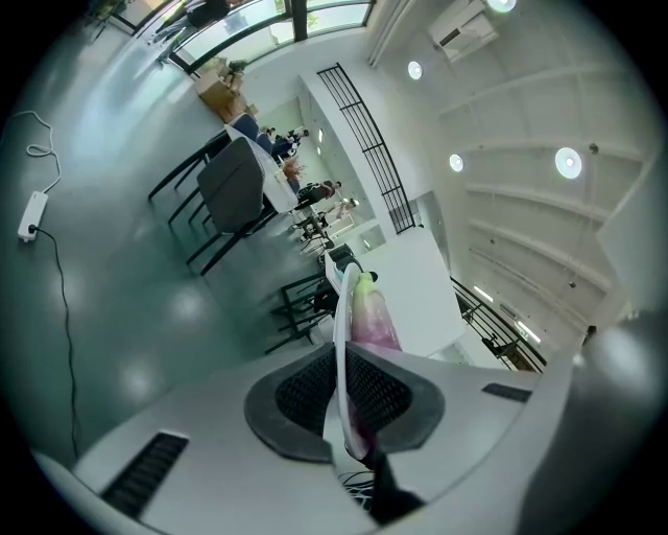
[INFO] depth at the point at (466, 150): 3.72 m
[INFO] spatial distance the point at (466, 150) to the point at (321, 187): 5.12 m
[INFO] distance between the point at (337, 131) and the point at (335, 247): 3.70 m
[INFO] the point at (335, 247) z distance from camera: 5.41 m
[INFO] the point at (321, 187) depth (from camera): 4.11 m
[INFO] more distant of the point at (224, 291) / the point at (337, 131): the point at (337, 131)
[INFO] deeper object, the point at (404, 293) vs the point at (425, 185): the point at (425, 185)
